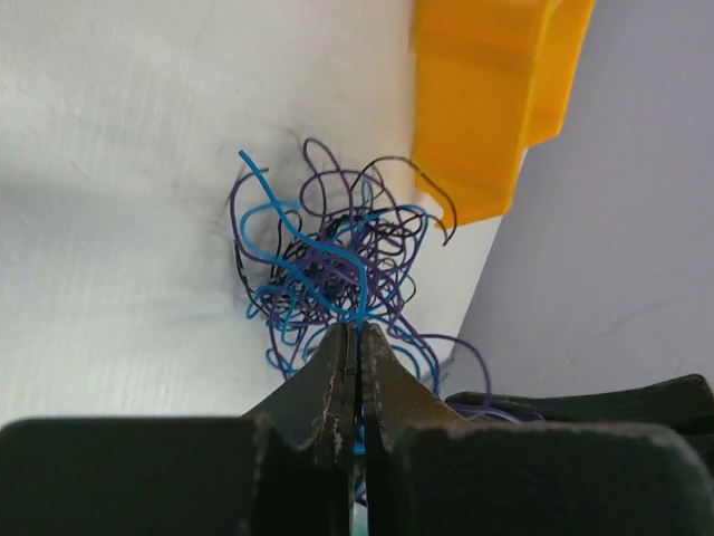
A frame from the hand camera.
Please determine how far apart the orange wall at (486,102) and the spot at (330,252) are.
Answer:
~14.0 centimetres
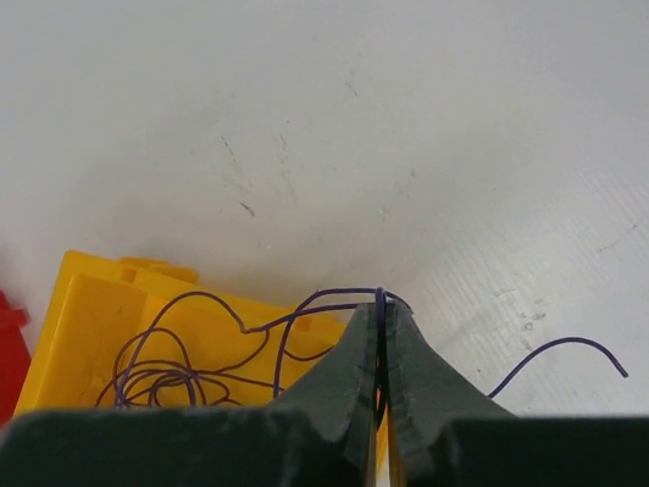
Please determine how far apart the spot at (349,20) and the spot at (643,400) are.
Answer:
~30.5 centimetres
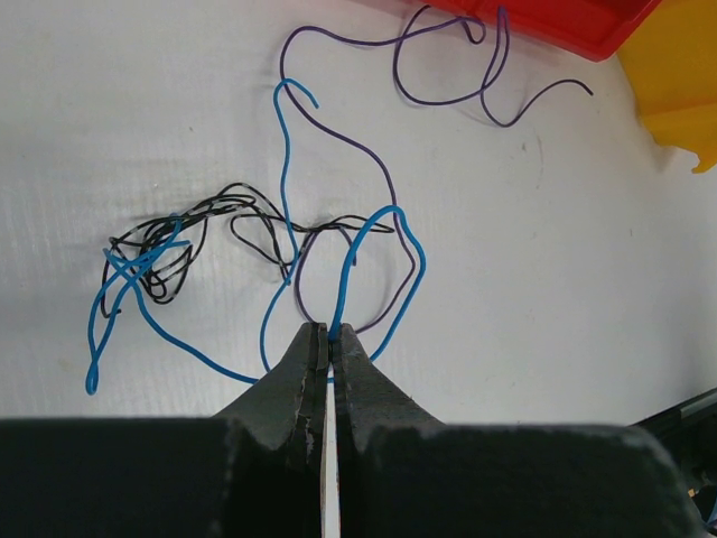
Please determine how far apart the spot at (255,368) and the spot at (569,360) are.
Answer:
~25.2 centimetres
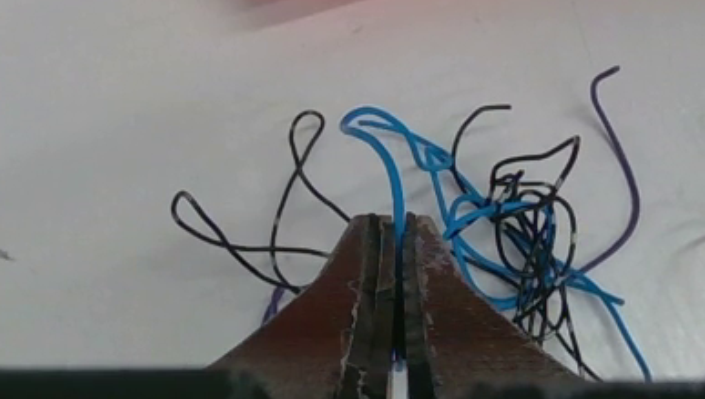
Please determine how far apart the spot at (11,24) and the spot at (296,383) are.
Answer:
~25.3 centimetres
